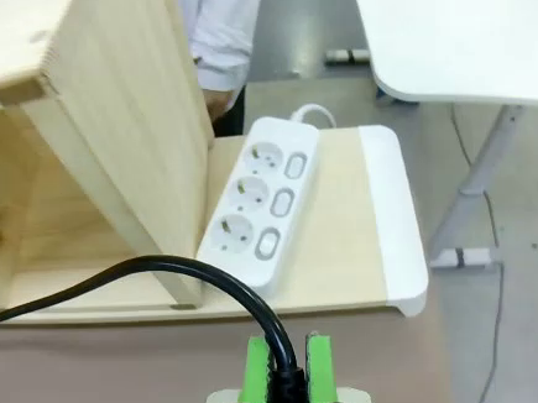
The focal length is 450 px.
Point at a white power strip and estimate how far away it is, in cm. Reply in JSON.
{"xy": [260, 199], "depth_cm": 40.2}
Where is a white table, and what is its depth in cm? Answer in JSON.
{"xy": [501, 10], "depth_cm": 67.9}
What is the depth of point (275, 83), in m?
1.83
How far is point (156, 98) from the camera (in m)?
0.28
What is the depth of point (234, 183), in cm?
41.4
